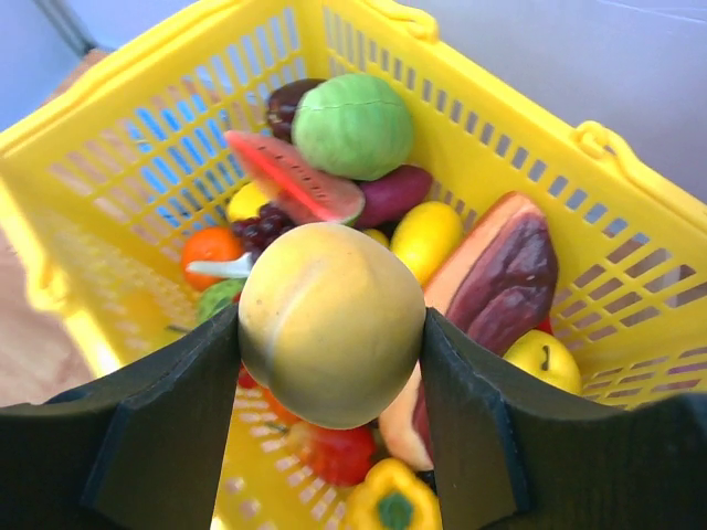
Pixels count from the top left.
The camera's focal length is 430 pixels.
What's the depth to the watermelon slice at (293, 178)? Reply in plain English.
Around 356 millimeters.
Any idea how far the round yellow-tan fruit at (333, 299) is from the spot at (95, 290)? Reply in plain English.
About 238 millimeters.
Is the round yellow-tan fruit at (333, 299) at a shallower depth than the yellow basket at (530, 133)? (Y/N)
Y
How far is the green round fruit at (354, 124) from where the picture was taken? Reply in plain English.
Around 331 millimeters.
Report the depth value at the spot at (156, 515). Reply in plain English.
81 millimeters, roughly.
